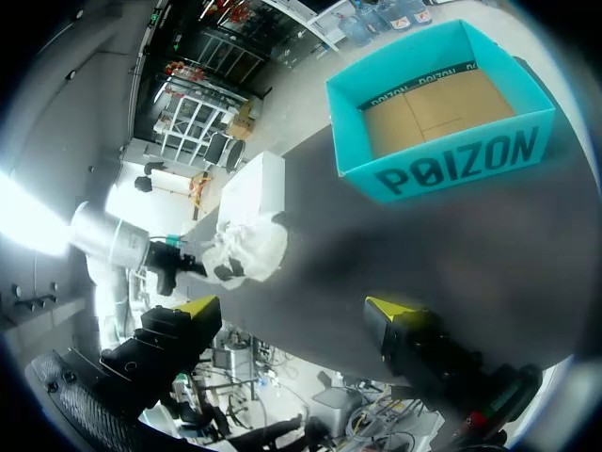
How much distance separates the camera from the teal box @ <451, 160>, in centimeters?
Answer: ~21.3 centimeters
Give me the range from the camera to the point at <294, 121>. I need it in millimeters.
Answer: ~2183 millimeters
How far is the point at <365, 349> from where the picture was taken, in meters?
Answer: ~0.358 meters
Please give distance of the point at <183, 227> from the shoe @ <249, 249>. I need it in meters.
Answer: ~4.806 meters
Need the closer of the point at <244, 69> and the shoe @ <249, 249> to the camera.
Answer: the shoe @ <249, 249>
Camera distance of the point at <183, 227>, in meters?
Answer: ~4.352 meters
